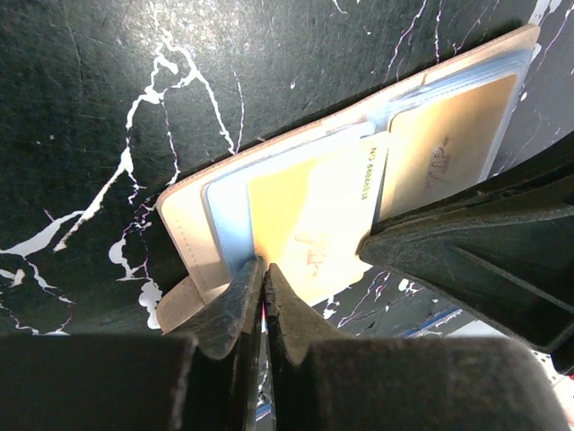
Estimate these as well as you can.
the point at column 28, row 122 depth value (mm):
82
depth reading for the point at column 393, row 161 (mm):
150
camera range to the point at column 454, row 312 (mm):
369
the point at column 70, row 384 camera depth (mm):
30
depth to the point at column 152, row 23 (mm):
84
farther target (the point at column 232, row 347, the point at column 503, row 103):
point at column 503, row 103
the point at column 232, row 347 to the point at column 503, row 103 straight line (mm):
156
